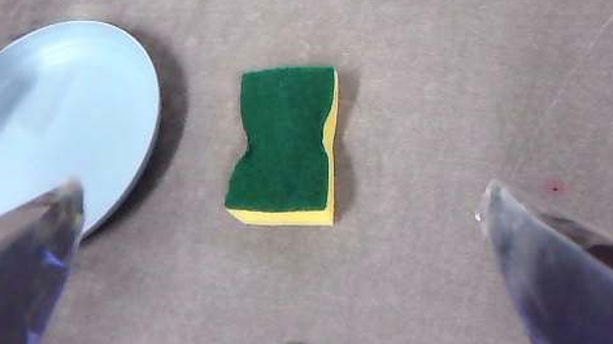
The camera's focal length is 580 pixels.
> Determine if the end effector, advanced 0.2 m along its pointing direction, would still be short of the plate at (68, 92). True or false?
true
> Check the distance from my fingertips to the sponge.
0.229 m
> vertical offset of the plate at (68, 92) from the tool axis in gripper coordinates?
down: 0.111 m
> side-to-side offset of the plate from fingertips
left: 0.183 m
